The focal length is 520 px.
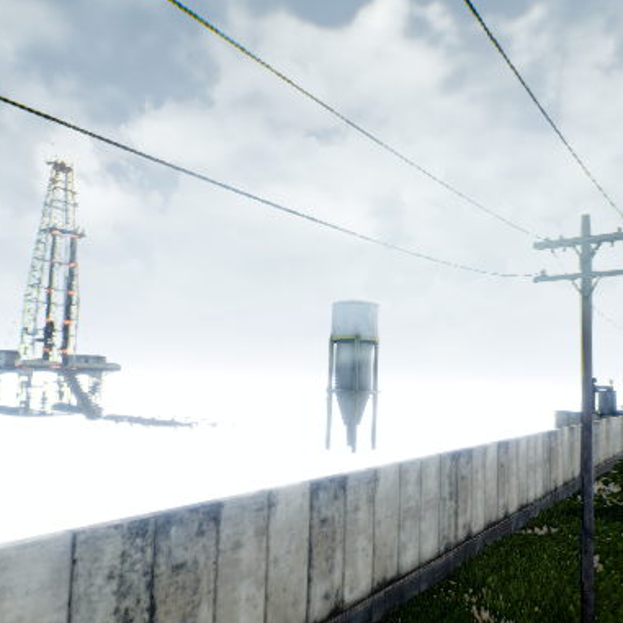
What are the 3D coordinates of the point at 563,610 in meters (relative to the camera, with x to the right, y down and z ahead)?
(6.32, 7.57, 12.47)

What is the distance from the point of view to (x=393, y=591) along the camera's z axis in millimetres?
12690

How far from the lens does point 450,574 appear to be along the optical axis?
15.3 m

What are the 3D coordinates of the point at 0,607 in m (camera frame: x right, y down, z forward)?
(-3.62, 3.50, 6.06)

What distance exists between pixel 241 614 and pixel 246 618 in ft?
0.57

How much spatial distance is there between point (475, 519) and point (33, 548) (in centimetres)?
1446

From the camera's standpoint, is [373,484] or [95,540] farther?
[373,484]

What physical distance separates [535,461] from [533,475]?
1.94 feet

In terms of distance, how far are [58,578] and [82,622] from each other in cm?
75

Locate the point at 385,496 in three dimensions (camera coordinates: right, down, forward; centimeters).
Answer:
(185, 468, 1270)

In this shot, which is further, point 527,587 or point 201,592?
point 527,587

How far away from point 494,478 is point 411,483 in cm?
644

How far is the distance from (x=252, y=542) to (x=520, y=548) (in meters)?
12.5

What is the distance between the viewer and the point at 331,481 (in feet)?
36.2

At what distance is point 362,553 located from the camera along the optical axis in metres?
11.8

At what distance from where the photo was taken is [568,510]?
23.2 metres

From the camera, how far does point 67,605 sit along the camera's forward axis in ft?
21.8

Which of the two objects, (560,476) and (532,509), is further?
(560,476)

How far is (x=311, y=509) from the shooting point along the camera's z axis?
10.5 m

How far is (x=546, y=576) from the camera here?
1462cm

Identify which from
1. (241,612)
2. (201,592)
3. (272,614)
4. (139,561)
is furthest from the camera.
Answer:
(272,614)

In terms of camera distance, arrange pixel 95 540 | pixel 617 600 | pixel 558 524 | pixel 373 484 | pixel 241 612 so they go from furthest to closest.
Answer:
1. pixel 558 524
2. pixel 617 600
3. pixel 373 484
4. pixel 241 612
5. pixel 95 540

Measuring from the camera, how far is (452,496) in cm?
1570
